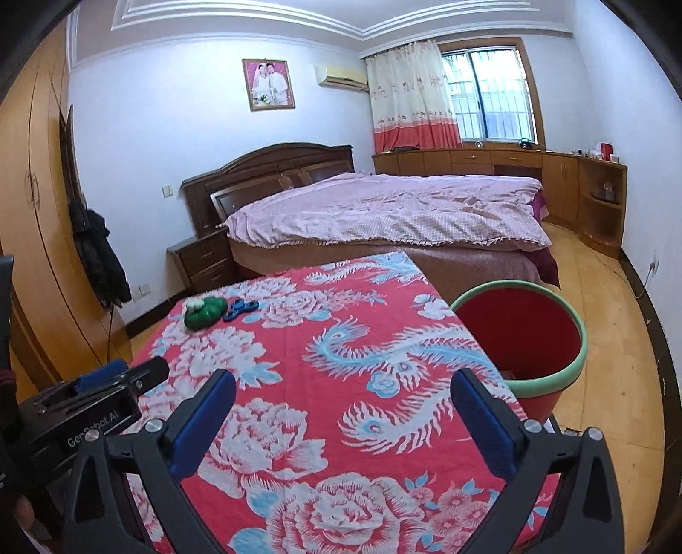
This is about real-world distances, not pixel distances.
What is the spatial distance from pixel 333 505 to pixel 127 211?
87.86 inches

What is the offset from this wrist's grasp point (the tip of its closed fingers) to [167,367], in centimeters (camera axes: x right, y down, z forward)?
(-12.9, 1.6, 2.6)

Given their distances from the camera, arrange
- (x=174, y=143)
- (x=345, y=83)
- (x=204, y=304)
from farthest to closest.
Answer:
(x=345, y=83) → (x=174, y=143) → (x=204, y=304)

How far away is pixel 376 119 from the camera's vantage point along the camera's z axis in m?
3.10

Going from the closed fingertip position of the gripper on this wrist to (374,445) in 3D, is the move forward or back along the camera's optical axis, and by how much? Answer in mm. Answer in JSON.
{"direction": "forward", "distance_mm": 67}

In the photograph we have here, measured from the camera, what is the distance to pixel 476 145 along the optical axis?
250.1 centimetres

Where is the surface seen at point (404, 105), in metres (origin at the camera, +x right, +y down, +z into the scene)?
(0.841, -2.587, 2.785)

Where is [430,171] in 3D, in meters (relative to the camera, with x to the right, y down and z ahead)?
(1.107, -1.568, 2.894)

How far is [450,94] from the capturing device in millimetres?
2429

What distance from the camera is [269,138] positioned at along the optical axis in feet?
7.18

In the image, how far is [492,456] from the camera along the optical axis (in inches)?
2.52

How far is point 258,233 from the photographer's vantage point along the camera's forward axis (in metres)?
1.54

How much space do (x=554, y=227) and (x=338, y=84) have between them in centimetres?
306.6

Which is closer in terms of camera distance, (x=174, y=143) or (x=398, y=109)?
(x=174, y=143)

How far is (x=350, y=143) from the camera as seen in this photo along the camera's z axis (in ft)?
9.79

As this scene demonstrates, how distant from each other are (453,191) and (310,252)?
931 millimetres

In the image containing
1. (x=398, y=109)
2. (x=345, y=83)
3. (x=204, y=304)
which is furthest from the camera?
(x=398, y=109)

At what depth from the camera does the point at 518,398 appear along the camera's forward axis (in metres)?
0.23

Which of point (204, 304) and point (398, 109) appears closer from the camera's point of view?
point (204, 304)

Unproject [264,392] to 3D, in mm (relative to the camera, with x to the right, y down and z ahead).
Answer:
(-89, 111, 278)

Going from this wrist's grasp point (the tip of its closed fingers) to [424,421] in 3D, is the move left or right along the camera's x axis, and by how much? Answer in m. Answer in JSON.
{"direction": "right", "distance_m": 0.072}

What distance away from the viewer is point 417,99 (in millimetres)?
2615

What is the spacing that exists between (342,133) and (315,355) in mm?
3295

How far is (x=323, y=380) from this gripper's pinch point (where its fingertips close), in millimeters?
163

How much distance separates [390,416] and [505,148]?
3.17m

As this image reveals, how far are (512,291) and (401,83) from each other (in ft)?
12.11
